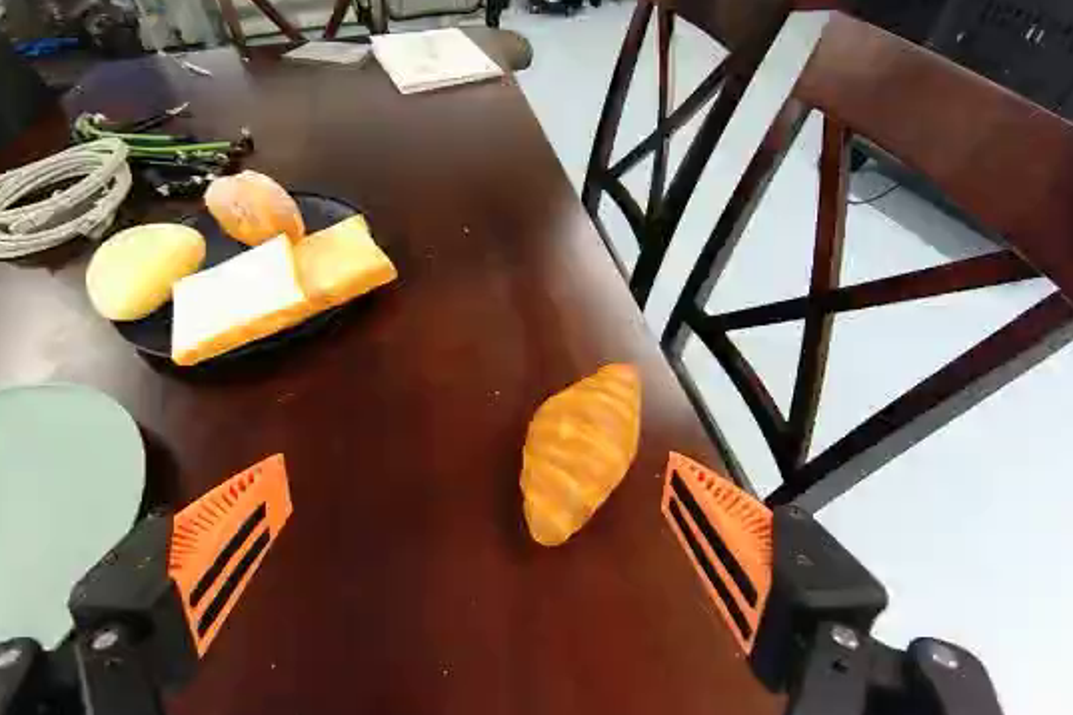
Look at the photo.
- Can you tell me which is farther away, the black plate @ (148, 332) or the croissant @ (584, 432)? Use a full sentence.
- Of the black plate @ (148, 332) and the croissant @ (584, 432), the one with the larger depth is the black plate.
